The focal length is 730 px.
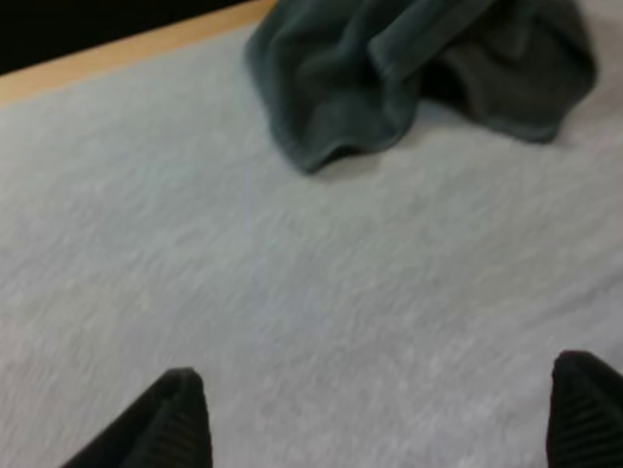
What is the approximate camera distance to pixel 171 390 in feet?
0.317

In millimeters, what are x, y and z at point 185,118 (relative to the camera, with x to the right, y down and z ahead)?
(-102, -93, 595)

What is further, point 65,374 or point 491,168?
point 491,168

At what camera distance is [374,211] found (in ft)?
1.632

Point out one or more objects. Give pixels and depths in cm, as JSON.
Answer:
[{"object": "towel", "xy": [418, 42], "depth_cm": 54.1}]

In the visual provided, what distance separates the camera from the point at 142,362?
416 mm

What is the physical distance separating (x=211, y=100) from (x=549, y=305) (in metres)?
0.329

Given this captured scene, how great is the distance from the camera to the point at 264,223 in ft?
1.626

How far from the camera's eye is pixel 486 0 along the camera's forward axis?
539 millimetres

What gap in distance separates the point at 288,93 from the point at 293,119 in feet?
0.095

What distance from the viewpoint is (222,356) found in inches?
16.34

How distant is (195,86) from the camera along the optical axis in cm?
62.9

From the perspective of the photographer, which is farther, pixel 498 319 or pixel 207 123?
pixel 207 123

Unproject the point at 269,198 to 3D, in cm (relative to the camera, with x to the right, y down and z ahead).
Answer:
(-3.0, -2.5, 51.5)

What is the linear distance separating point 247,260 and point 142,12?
17.87 inches

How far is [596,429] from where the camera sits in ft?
0.287

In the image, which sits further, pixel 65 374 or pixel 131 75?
pixel 131 75

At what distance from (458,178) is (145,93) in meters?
0.281
